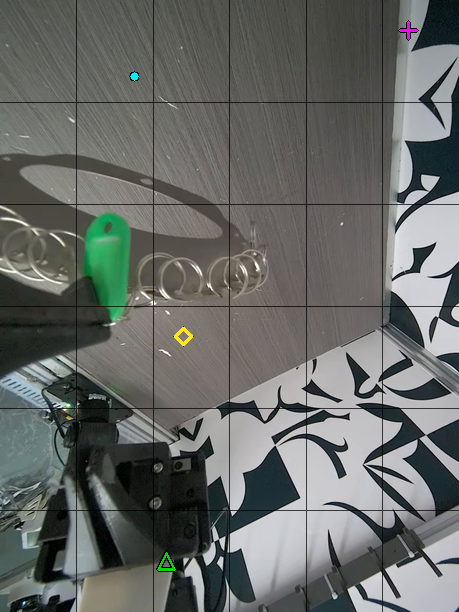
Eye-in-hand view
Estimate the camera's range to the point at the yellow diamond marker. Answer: 58.7 cm
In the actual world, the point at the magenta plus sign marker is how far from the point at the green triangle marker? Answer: 69.6 cm
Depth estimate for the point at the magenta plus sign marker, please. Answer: 40.9 cm
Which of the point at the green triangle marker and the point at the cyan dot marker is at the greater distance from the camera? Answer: the point at the cyan dot marker
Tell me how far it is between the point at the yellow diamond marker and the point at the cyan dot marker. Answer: 43.2 cm
